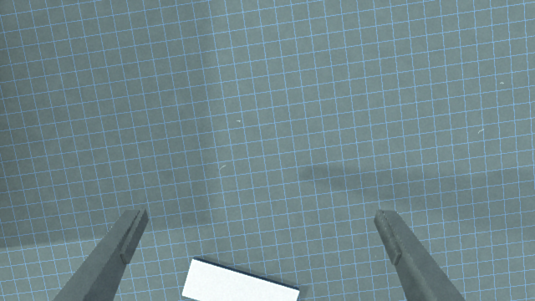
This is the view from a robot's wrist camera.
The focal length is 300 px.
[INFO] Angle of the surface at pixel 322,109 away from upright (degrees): 90°
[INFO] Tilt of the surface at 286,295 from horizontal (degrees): 0°
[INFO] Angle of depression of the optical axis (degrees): 84°
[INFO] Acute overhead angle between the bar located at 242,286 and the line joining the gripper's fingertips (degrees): 16°
